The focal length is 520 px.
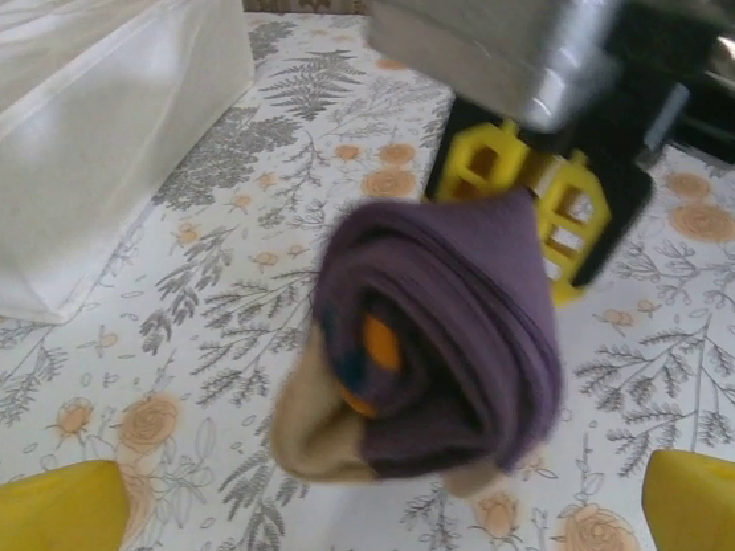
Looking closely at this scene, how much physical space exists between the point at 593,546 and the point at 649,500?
0.392ft

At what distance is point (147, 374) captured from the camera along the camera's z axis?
261 millimetres

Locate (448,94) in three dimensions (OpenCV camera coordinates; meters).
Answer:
(0.072, -0.162, 0.467)

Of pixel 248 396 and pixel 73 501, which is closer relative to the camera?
pixel 73 501

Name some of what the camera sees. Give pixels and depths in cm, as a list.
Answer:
- purple sock [439, 339]: 10.8 cm

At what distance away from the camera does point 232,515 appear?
0.206m

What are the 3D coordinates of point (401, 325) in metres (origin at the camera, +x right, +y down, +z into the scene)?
(0.007, 0.011, 0.111)

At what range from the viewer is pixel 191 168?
15.88 inches

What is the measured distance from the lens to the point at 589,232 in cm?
14.8

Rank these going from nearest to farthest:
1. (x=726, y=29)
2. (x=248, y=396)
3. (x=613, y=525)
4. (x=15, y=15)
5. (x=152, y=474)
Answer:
(x=726, y=29) → (x=613, y=525) → (x=152, y=474) → (x=248, y=396) → (x=15, y=15)

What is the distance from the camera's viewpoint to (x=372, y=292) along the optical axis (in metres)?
0.108

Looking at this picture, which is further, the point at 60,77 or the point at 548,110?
the point at 60,77

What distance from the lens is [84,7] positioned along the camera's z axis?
1.465ft

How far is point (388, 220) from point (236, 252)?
0.229 m

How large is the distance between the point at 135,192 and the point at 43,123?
0.088 metres

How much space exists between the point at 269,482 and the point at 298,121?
32.1 cm

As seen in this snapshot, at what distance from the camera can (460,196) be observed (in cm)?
16.7

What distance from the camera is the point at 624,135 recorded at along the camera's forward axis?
0.425 ft
